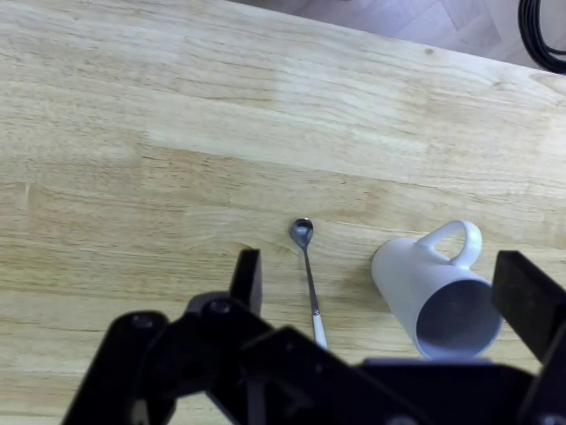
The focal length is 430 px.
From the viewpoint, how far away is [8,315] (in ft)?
1.44

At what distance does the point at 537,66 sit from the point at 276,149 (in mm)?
1101

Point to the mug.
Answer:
(417, 283)

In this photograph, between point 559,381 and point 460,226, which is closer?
point 559,381

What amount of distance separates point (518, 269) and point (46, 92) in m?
0.40

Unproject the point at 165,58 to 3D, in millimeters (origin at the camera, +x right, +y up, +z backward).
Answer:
(-105, 139, -395)

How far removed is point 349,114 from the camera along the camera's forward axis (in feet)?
1.41

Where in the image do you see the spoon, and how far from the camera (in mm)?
(310, 281), 471 mm

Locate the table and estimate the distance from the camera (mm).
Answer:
(96, 195), 418 mm

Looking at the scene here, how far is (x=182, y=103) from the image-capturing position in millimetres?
407

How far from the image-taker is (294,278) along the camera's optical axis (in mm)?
471

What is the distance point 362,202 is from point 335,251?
6.1 centimetres

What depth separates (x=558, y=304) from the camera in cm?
12.2

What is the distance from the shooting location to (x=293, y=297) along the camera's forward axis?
0.48m

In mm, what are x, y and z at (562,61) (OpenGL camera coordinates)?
(768, 416, -1163)

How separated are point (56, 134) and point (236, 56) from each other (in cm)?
17.7

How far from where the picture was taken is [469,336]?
1.276 ft

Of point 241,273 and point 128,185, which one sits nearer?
point 241,273

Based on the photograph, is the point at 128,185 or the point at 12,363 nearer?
the point at 128,185

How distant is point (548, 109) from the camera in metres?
0.46
